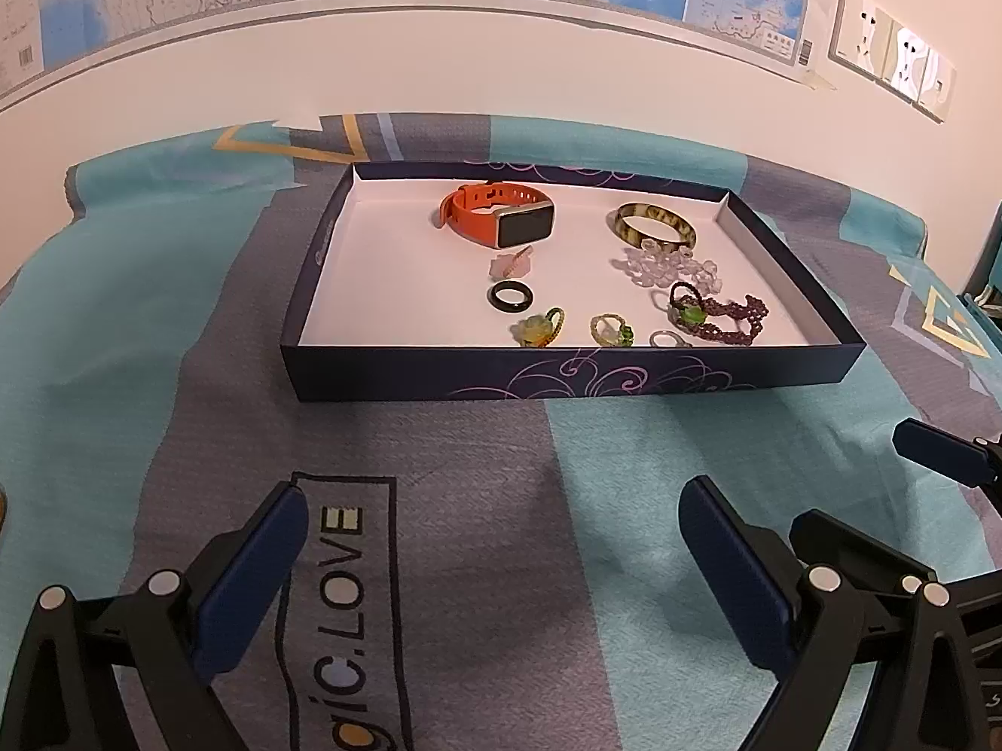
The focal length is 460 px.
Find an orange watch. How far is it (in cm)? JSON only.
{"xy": [500, 215], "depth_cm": 25.7}
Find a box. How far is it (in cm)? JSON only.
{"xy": [564, 387], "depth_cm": 19.3}
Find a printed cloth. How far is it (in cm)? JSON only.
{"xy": [474, 455], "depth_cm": 17.4}
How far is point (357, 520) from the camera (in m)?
0.15
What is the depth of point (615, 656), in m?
0.12
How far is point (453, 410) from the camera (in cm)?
18.8
